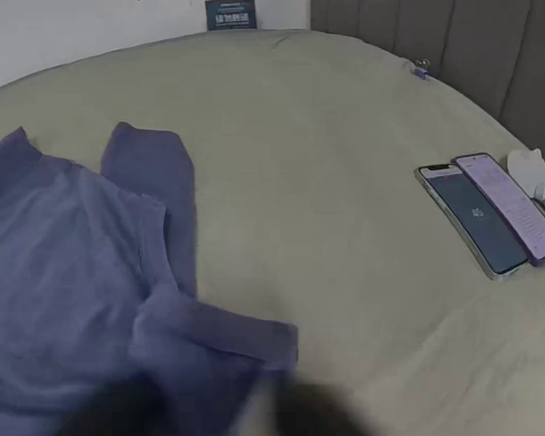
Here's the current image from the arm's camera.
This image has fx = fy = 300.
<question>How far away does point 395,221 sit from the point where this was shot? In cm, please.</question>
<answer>The camera is 25.2 cm from point 395,221.</answer>
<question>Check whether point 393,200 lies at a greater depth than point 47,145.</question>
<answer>no</answer>
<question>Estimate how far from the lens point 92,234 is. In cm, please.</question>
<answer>Looks like 23.0 cm.</answer>
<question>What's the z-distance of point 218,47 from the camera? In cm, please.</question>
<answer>It's roughly 65.9 cm from the lens.</answer>
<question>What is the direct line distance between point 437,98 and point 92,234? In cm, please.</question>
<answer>Roughly 53.2 cm in a straight line.</answer>
